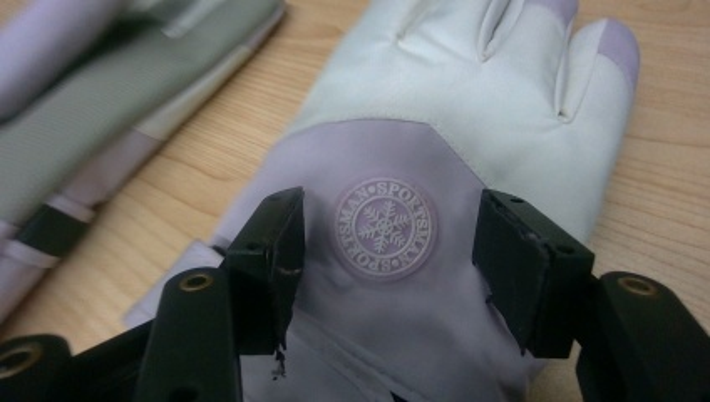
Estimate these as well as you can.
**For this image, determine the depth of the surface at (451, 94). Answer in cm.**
approx. 10.4 centimetres

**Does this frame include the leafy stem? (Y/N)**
N

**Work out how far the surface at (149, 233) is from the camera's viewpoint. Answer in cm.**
approx. 15.1 centimetres

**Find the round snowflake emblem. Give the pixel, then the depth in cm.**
(384, 228), 9.4 centimetres

